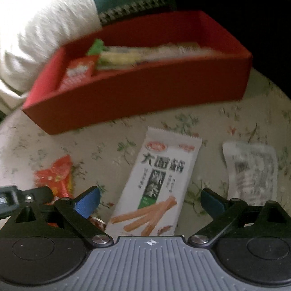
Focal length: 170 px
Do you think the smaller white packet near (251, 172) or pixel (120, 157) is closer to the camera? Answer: The smaller white packet near (251, 172).
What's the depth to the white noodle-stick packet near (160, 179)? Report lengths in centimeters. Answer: Roughly 18.1 cm.
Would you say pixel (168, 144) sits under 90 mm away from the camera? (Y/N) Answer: N.
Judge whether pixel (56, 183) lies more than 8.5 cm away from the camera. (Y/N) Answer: Y.
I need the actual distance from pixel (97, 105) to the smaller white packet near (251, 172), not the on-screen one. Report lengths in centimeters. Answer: Roughly 20.3 cm.
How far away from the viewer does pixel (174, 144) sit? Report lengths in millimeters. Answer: Roughly 199 mm.
